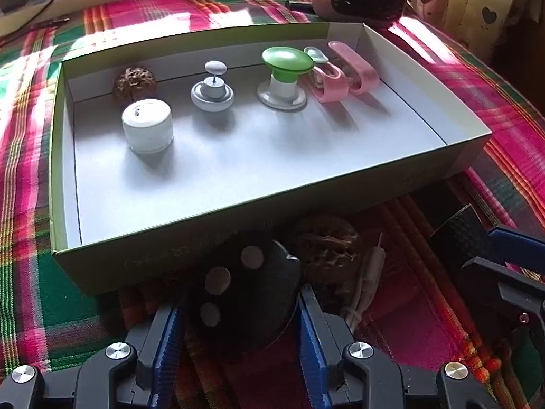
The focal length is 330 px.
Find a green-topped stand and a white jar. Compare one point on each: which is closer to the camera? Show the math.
Green-topped stand: at (283, 78), depth: about 19.2 cm
White jar: at (148, 126), depth: about 15.8 cm
Compare the depths: 15.8 < 19.2
Answer: white jar
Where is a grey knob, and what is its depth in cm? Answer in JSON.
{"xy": [212, 92], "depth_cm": 18.3}
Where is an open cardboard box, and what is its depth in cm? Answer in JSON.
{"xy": [238, 216], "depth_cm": 11.4}
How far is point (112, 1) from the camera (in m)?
0.340
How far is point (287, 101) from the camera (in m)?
0.204
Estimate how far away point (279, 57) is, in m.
0.186
